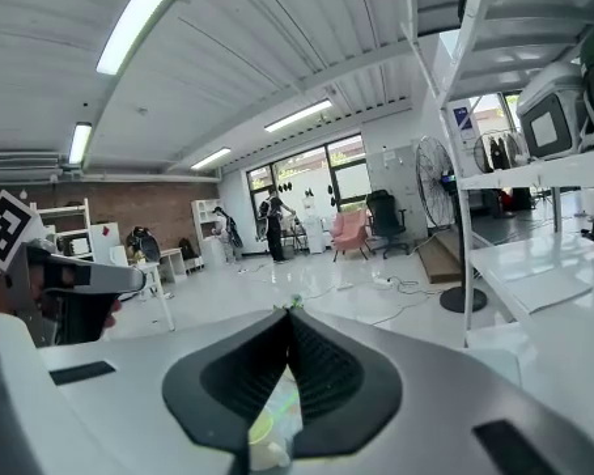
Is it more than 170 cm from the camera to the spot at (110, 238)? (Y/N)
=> Y.
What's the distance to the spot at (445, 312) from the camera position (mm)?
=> 1422 mm.
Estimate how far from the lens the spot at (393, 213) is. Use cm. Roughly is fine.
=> 334 cm.
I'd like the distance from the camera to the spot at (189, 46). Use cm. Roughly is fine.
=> 128 cm.
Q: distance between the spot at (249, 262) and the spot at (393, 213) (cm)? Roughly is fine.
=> 336 cm.
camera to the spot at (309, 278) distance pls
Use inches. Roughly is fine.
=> 121 in.
